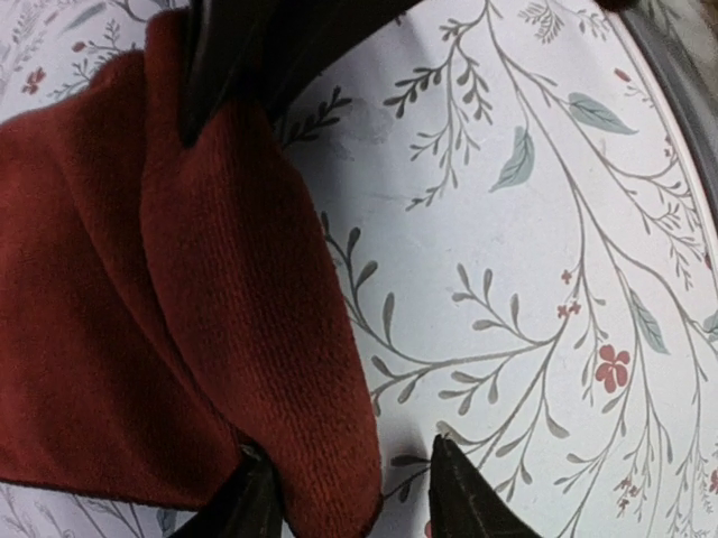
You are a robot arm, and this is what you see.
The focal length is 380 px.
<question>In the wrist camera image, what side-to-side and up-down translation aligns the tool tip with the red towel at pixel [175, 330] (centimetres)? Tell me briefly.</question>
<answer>4.2 cm left and 3.8 cm up, roughly.</answer>
